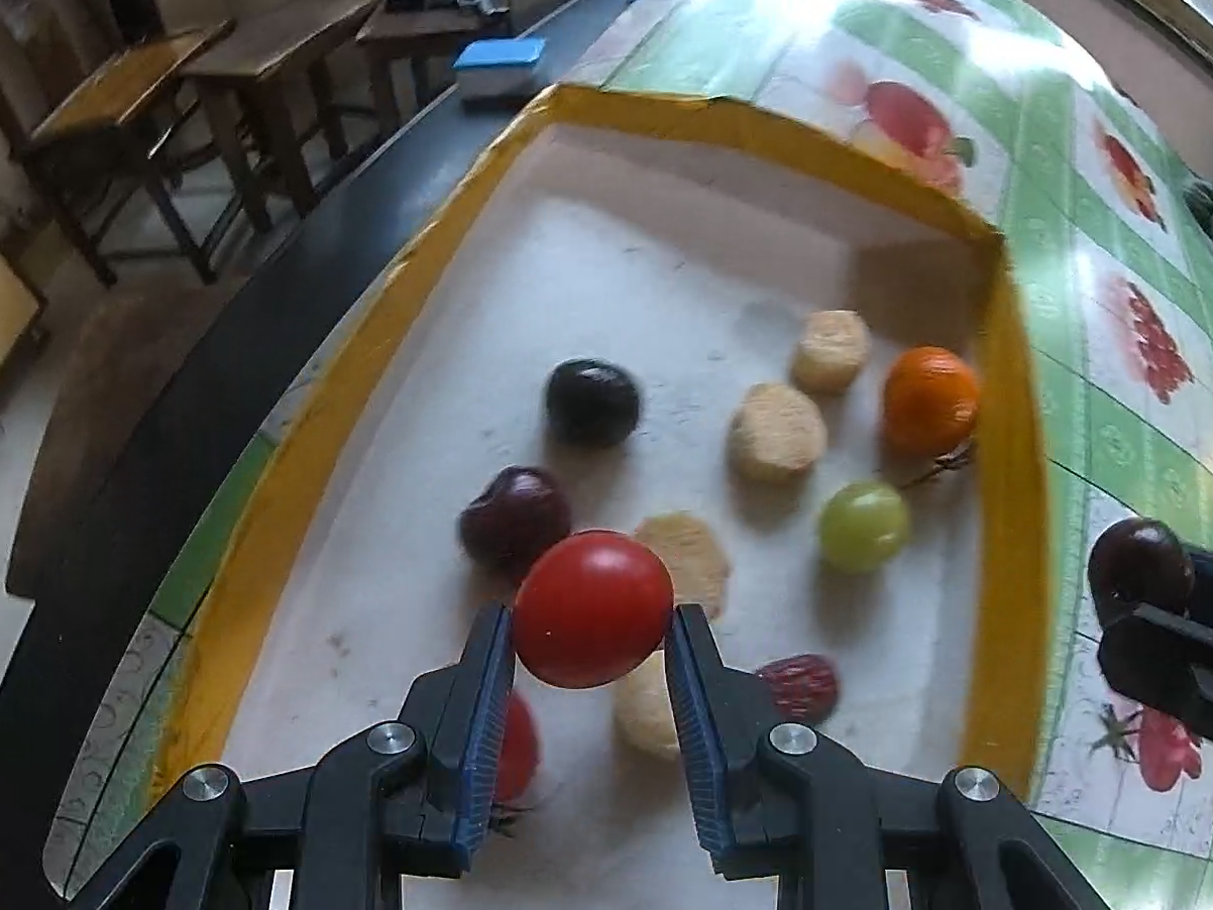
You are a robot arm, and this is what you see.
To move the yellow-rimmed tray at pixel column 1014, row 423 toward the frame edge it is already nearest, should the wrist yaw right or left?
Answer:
left
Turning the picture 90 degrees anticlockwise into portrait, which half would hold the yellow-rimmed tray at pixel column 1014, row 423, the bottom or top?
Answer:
top
